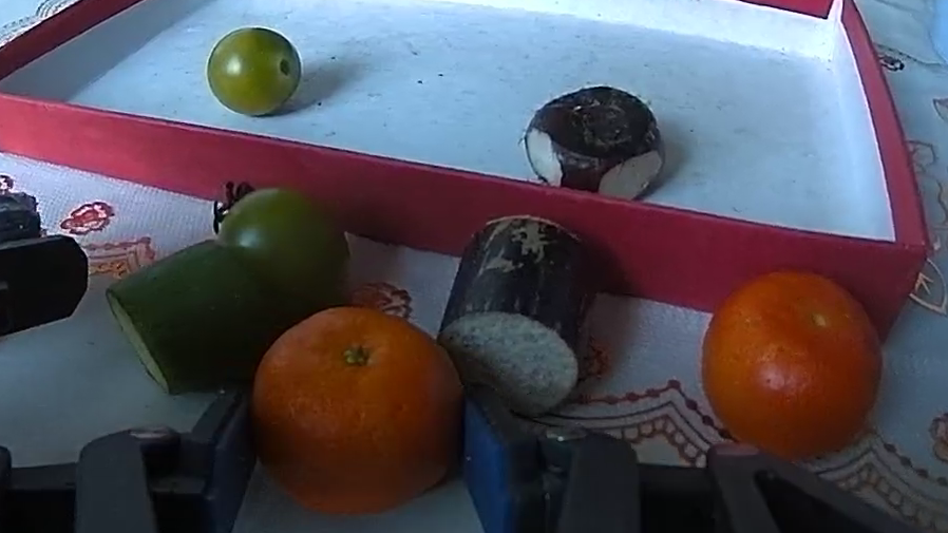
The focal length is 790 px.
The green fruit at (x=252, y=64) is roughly 3.4cm across.
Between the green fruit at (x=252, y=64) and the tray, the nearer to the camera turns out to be the green fruit.
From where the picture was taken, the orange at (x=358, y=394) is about 12.6cm away.
